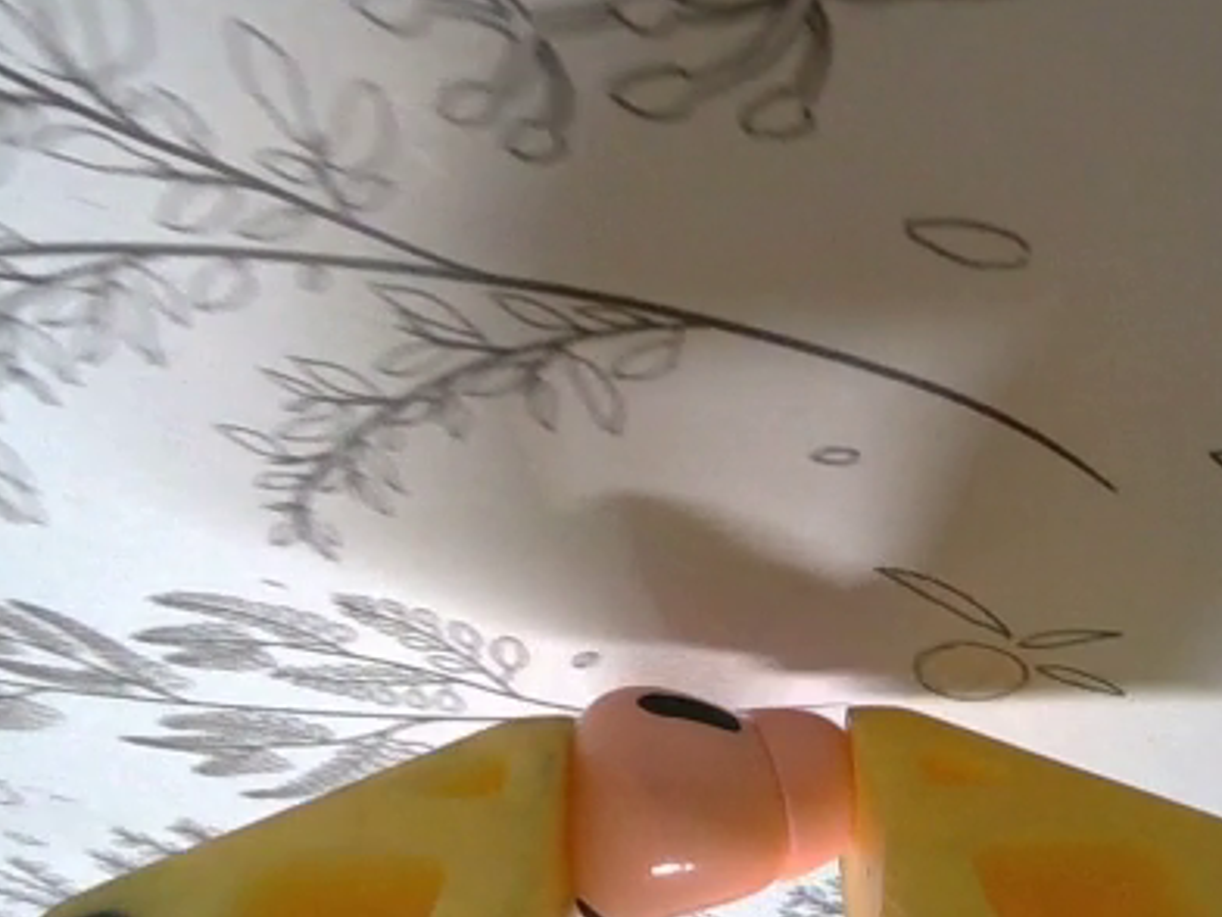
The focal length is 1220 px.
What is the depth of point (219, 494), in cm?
9.6
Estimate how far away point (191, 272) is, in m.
0.081
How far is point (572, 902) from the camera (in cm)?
8.2
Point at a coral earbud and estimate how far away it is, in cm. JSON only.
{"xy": [702, 803], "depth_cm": 8.1}
